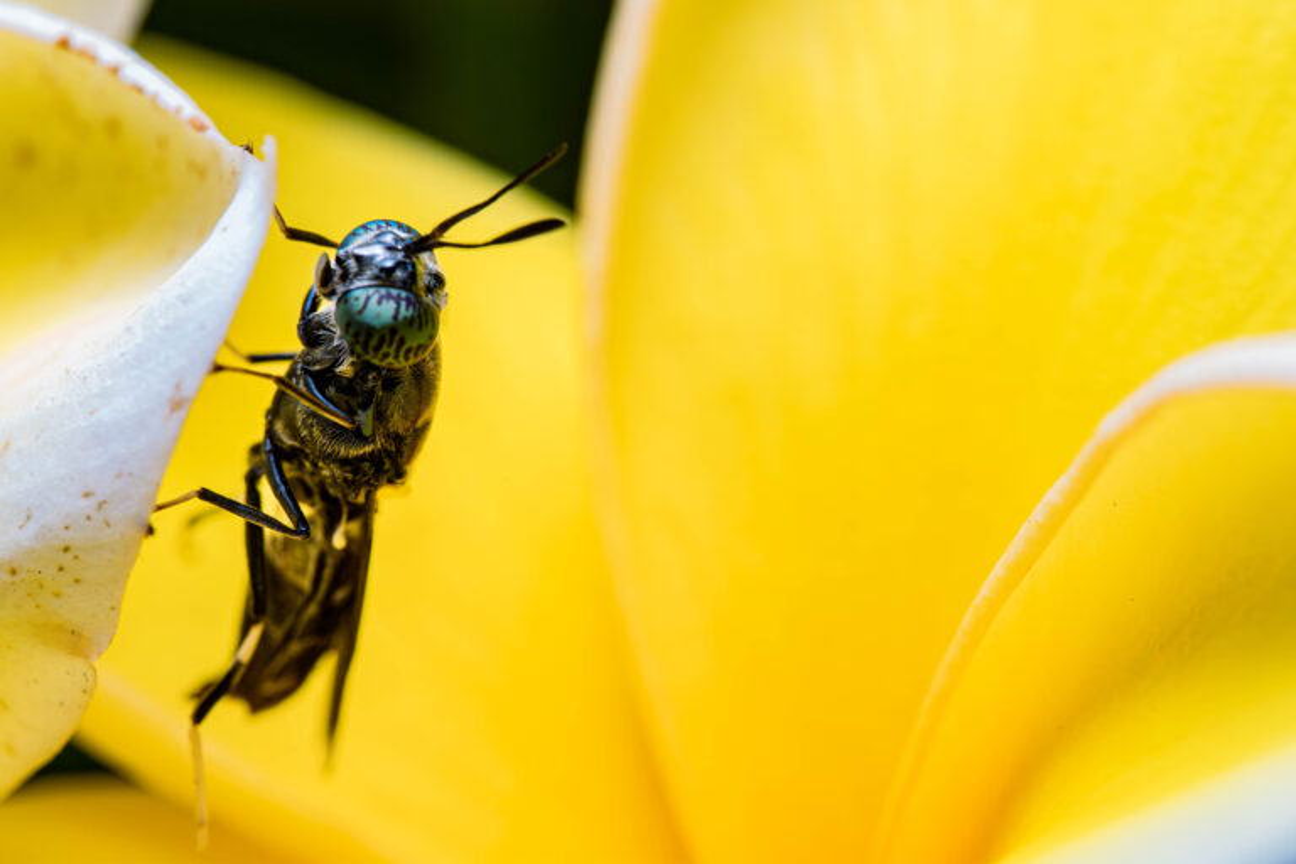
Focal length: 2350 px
Along its longest axis, how long is the black soldier fly at (338, 451)?
[A] 22 millimeters
[B] 36 millimeters
[A] 22 millimeters
camera to the black soldier fly at (338, 451) distance pls
[A] 67 millimeters
[B] 123 millimeters
[A] 67 millimeters
